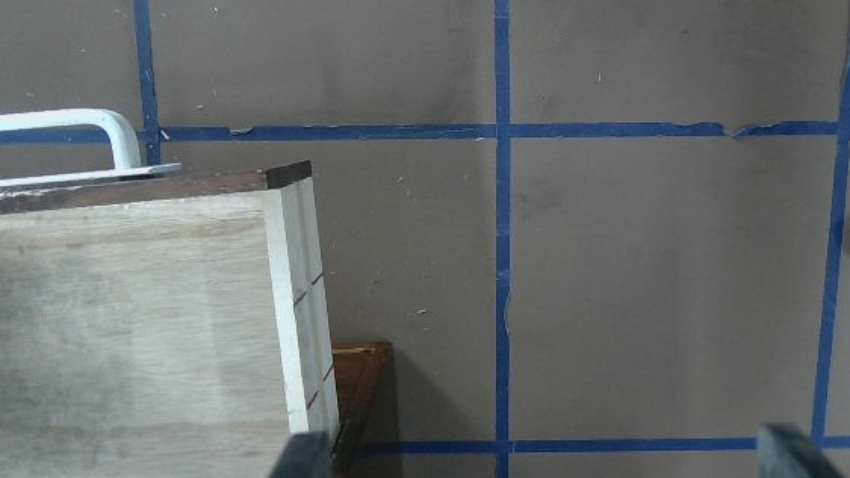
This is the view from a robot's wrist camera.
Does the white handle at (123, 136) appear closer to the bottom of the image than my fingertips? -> no
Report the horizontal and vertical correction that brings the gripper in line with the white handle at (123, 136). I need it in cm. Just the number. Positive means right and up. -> (-19, +7)
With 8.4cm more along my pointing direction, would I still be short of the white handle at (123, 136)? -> yes
